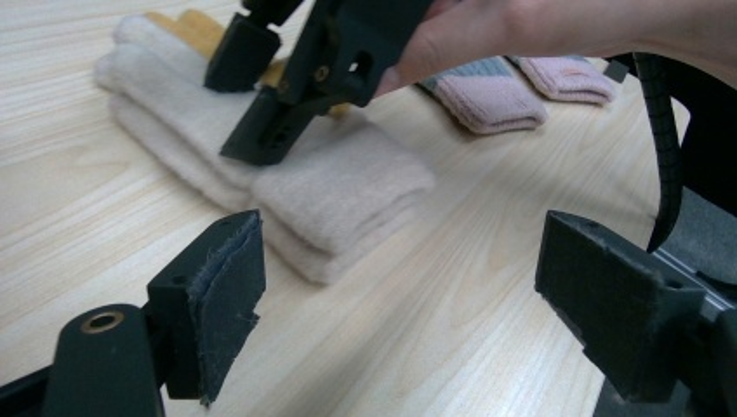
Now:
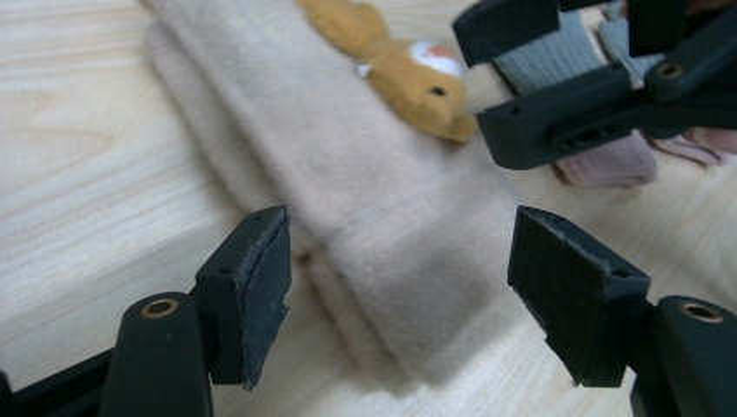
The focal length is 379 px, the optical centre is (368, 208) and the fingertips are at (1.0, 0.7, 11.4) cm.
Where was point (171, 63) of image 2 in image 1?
[129, 114]
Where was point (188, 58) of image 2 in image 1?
[139, 106]
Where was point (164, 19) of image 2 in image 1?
[118, 87]
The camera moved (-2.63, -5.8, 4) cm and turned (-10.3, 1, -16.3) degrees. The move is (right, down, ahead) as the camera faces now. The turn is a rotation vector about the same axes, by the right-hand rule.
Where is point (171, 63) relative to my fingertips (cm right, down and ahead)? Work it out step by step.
In image 1: (129, 114)
Lens distortion: small
With the camera's turn undone = (129, 114) rotated by (10.3, -1, 16.3) degrees = (149, -36)
Shift in y = -36 - 63 = -99 px
Pixels from centre = -36 - 208 = -244 px
Depth = (focal length · move down - pixels from centre · move ahead) / shift = (379 · (-5.8) - (-244) · 4) / (-99) = (-2198.2 - (-976)) / (-99) = -1222.2 / (-99) = 12.3 cm
Right of the camera = (x - centre x) · depth / focal length = (171 - 368) · 12.3 / 379 = -6.4 cm
Down from the camera = (y - centre y) · depth / focal length = (63 - 208) · 12.3 / 379 = -4.7 cm
Offset = (right, down, depth) - fingertips = (-6.4, -4.7, 12.3) - (1.0, 0.7, 11.4) = (-7.4, -5.4, 0.9) cm
If I closed now, would that point be between the fingertips? no
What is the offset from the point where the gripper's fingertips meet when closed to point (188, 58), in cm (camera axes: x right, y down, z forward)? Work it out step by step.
In image 1: (139, 106)
Lens distortion: small
With the camera's turn undone = (139, 106) rotated by (10.3, -1, 16.3) degrees = (162, -42)
Shift in y = -42 - 58 = -100 px
Pixels from centre = -42 - 208 = -250 px
Depth = (focal length · move down - pixels from centre · move ahead) / shift = (379 · (-5.8) - (-250) · 4) / (-100) = (-2198.2 - (-1000)) / (-100) = -1198.2 / (-100) = 12.0 cm
Right of the camera = (x - centre x) · depth / focal length = (188 - 368) · 12.0 / 379 = -5.7 cm
Down from the camera = (y - centre y) · depth / focal length = (58 - 208) · 12.0 / 379 = -4.7 cm
Offset = (right, down, depth) - fingertips = (-5.7, -4.7, 12.0) - (1.0, 0.7, 11.4) = (-6.7, -5.4, 0.6) cm
If I closed now, would that point be between the fingertips? no
